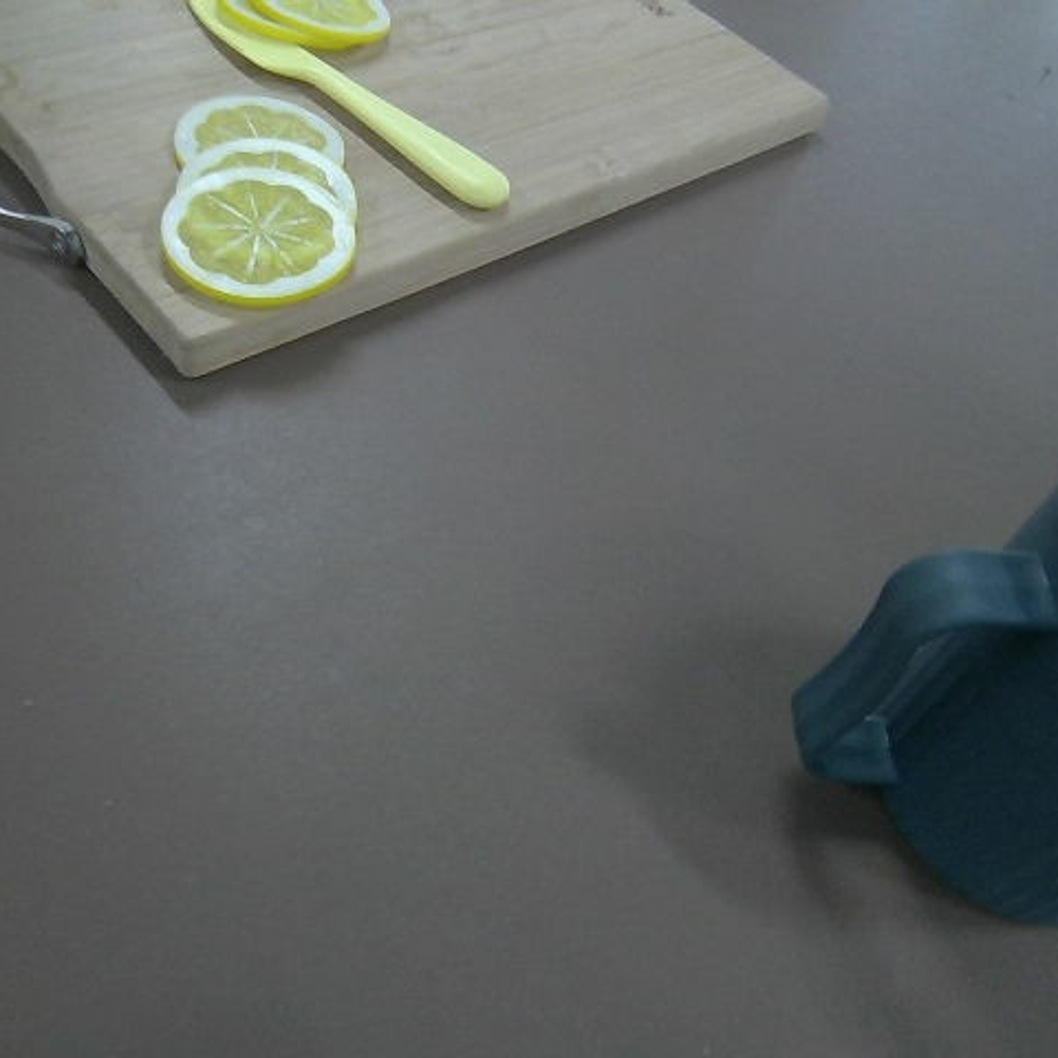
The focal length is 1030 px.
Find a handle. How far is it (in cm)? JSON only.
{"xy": [942, 594], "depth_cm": 21.5}
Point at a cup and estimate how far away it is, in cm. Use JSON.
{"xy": [1021, 693], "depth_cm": 21.9}
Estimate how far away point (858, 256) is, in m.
0.420
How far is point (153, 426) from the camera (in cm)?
29.5
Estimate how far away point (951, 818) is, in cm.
24.3
